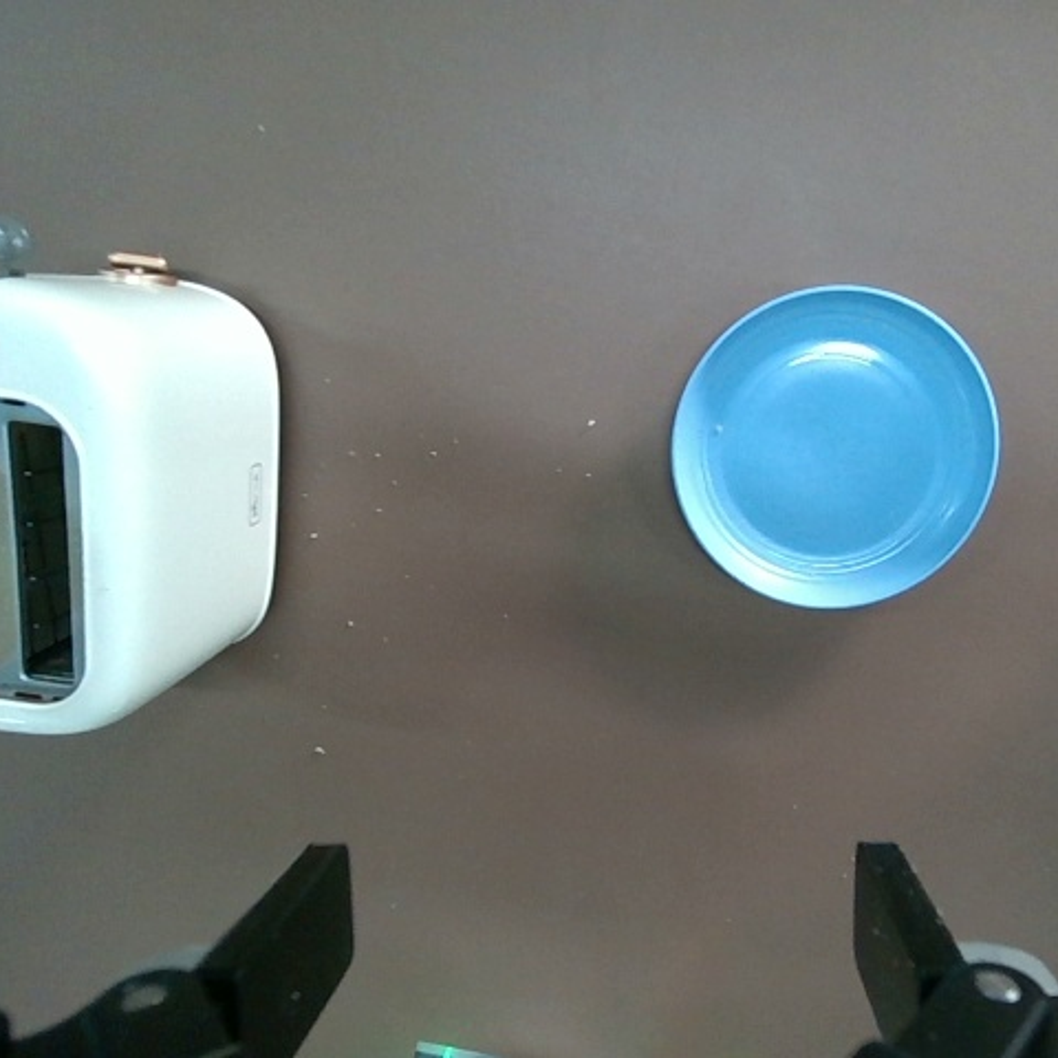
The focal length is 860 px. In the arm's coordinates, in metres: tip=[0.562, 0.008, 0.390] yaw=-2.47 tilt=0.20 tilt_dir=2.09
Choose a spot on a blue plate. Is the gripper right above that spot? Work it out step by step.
Blue plate: at (836, 430)
Where the gripper would land: (661, 458)
Gap right in the picture ≈ 0.111 m
Gap up in the picture ≈ 0.016 m
Picture right, in the arm's axes = (cos(yaw), sin(yaw)) = (cos(-2.47), sin(-2.47)) = (-0.783, -0.622)
Picture up, in the arm's axes = (-sin(yaw), cos(yaw)) = (0.622, -0.783)
Move = gap right × picture right + gap up × picture up = 0.111 × (-0.783, -0.622) + 0.016 × (0.622, -0.783) = (-0.077, -0.082) m
New position = tip + move = (0.562, 0.008) + (-0.077, -0.082) = (0.485, -0.074) m
Distance to move = √((-0.077)² + (-0.082)²) = 0.112 m
Lined up (within 0.02 m)? 0.112 ≥ 0.02, so no
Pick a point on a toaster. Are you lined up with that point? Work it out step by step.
Toaster: at (111, 395)
Where the gripper would land: (661, 458)
Gap right in the picture ≈ -0.242 m
Gap up in the picture ≈ 0.065 m
Picture right, in the arm's axes = (cos(yaw), sin(yaw)) = (cos(-2.47), sin(-2.47)) = (-0.783, -0.622)
Picture up, in the arm's axes = (-sin(yaw), cos(yaw)) = (0.622, -0.783)
Move = gap right × picture right + gap up × picture up = -0.242 × (-0.783, -0.622) + 0.065 × (0.622, -0.783) = (0.230, 0.100) m
New position = tip + move = (0.562, 0.008) + (0.230, 0.100) = (0.792, 0.108) m
Distance to move = √(0.230² + 0.100²) = 0.251 m
Lined up (within 0.02 m)? 0.251 ≥ 0.02, so no
